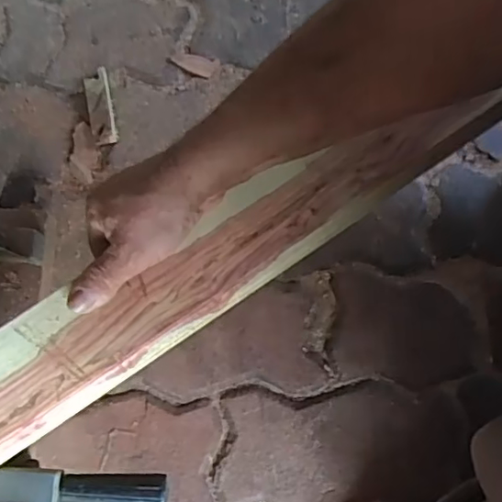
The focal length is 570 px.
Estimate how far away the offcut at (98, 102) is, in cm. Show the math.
Edges: (98, 68), (110, 146)
Physical size ≈ 8.5 cm
Size in the image = √((110 - 98)² + (146 - 68)²) = 79 px
Distance = focal length × physical size / size in the image = 570 × 8.5 / 79 = 61.3 cm
